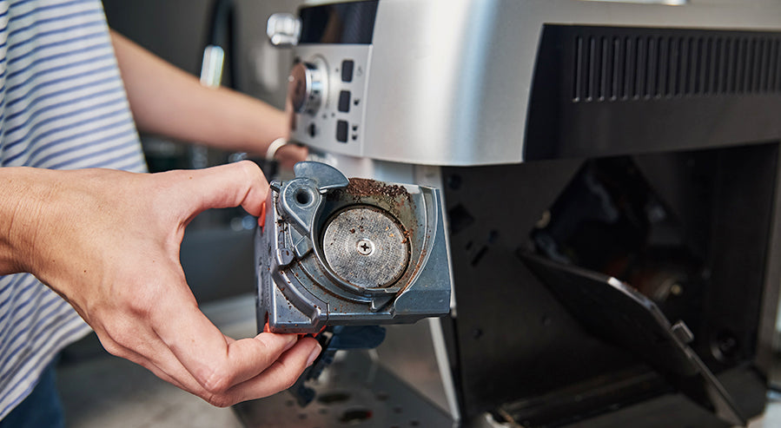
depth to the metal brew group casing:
41.4cm
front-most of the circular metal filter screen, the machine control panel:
the circular metal filter screen
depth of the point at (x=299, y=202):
41.0cm
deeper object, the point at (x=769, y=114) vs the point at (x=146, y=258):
the point at (x=769, y=114)
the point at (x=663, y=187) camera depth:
63.0cm
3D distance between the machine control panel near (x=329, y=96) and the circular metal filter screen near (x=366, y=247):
15.7cm
